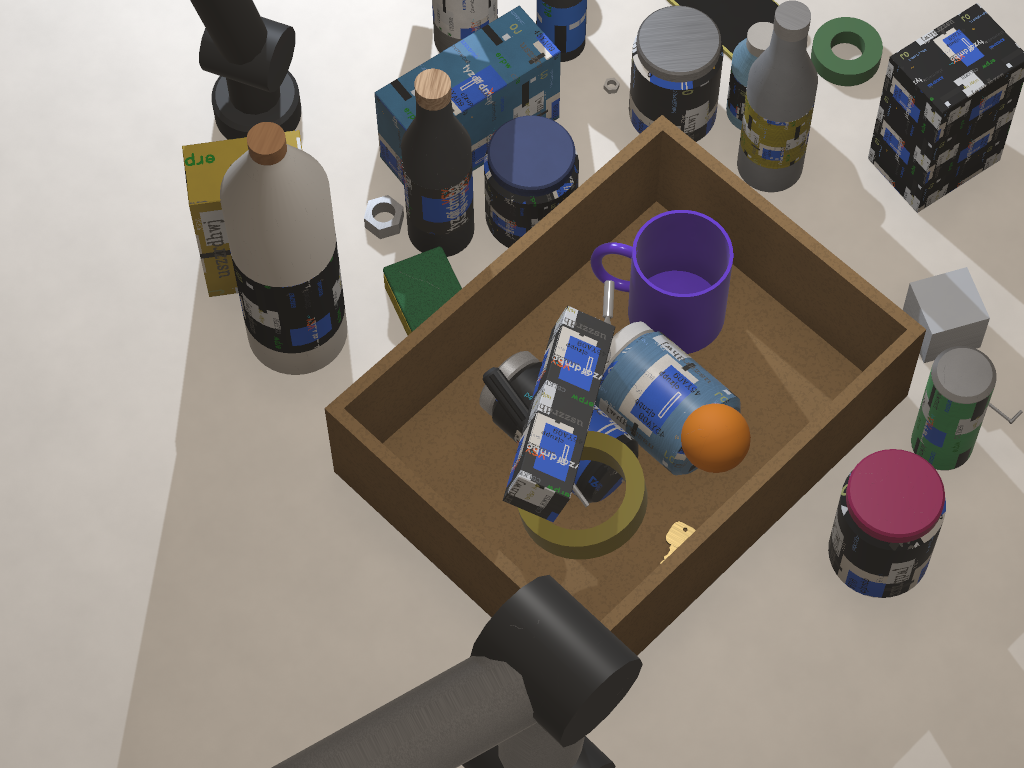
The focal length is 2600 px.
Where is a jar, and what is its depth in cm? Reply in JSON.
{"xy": [656, 392], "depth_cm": 216.3}
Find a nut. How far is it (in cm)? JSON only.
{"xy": [381, 207], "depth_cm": 233.6}
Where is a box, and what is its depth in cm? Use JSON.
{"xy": [947, 107], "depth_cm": 219.7}
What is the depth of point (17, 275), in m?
2.315
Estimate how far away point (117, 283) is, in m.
2.311
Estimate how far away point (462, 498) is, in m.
2.209
